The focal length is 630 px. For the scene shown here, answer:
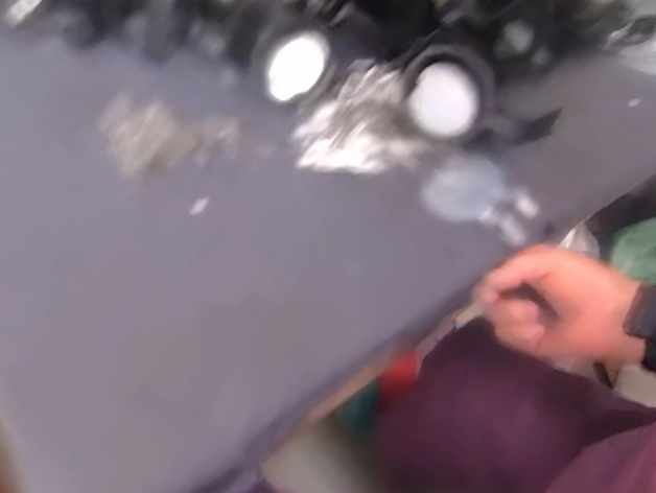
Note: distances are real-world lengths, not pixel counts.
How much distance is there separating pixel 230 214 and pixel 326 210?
0.071 meters

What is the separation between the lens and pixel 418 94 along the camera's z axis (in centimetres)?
51.5

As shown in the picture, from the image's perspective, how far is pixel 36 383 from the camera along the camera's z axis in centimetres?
39.0

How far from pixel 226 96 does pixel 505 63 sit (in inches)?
9.59

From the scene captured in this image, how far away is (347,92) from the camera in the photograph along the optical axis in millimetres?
543

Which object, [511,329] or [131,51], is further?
[131,51]

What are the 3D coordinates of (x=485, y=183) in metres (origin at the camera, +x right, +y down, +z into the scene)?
(0.122, -0.049, 0.491)

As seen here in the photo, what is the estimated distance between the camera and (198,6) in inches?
21.60

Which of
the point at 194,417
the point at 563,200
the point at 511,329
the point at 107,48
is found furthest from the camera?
the point at 107,48

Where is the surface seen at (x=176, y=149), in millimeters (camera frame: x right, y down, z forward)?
(-117, -74, 484)

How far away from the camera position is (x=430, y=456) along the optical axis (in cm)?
52.0

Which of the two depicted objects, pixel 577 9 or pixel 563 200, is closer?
pixel 563 200

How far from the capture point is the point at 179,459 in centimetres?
37.1

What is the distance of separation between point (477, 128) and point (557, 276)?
0.476 feet

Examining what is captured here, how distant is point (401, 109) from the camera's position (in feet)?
1.718

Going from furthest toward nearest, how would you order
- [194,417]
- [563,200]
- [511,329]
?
1. [563,200]
2. [511,329]
3. [194,417]

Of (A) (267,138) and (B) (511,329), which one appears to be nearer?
(B) (511,329)

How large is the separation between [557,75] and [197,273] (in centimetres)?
35.2

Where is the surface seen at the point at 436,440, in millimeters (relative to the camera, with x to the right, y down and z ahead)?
(88, 157, 511)

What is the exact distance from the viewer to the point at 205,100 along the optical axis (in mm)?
557

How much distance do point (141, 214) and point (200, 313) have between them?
0.094 m

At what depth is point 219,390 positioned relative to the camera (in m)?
0.395

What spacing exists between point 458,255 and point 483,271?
21 millimetres
